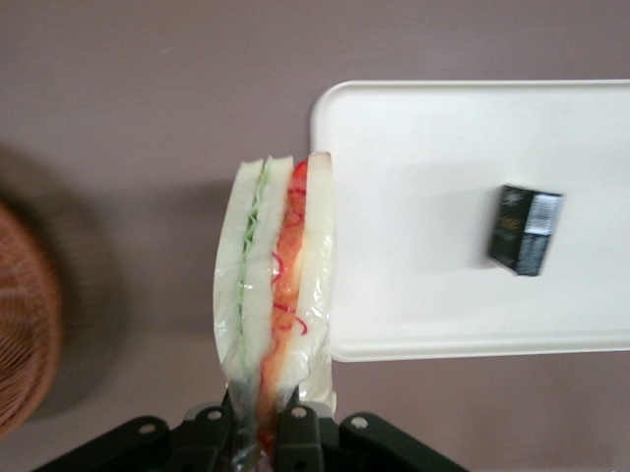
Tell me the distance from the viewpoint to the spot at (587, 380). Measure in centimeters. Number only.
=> 42.3
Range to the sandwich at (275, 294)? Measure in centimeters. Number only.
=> 14.4
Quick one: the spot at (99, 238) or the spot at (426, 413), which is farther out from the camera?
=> spot at (426, 413)
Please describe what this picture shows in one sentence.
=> A black gripper holds a wrapped sandwich above a brownish-grey surface, beside a white tray bearing a small dark box, with part of a woven basket visible on the left.
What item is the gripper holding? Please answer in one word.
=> Sandwich
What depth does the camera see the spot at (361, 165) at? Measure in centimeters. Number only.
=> 35.3
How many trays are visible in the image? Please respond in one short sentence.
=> There is one tray visible.
